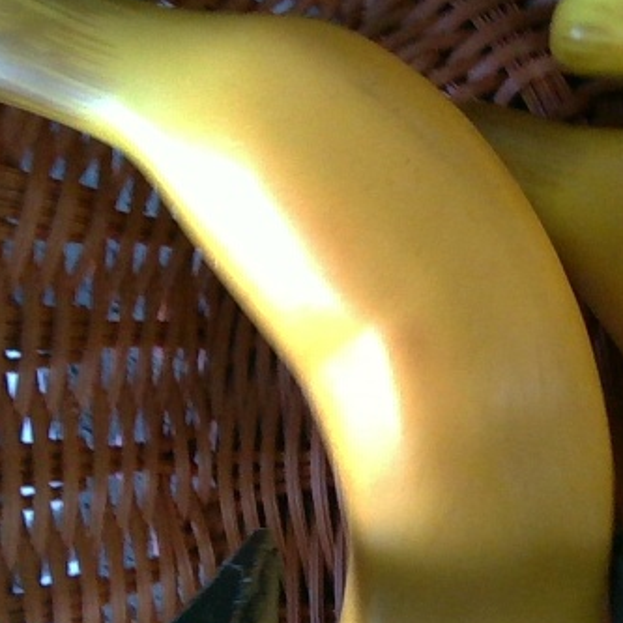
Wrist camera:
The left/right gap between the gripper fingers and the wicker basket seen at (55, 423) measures 65mm to the left.
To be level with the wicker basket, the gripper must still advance 34mm.
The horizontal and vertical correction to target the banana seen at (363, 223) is 10mm to the left and 43mm up.
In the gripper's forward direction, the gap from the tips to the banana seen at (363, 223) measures 8mm.
